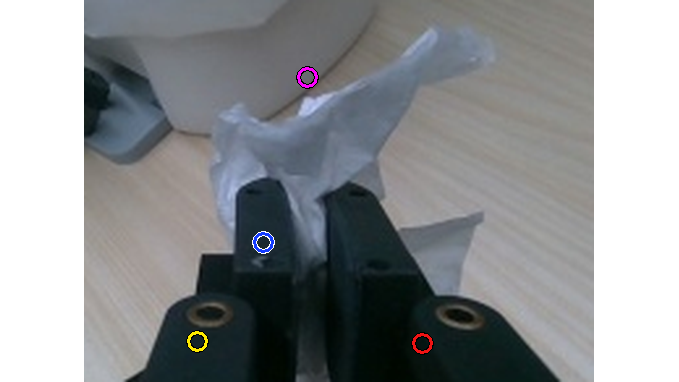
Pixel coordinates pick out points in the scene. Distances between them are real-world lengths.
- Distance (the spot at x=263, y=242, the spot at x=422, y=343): 2.7cm
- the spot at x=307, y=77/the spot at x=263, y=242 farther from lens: The spot at x=307, y=77
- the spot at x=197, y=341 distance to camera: 6.3cm
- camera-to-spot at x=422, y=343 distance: 6.9cm
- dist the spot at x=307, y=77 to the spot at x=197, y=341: 26.2cm
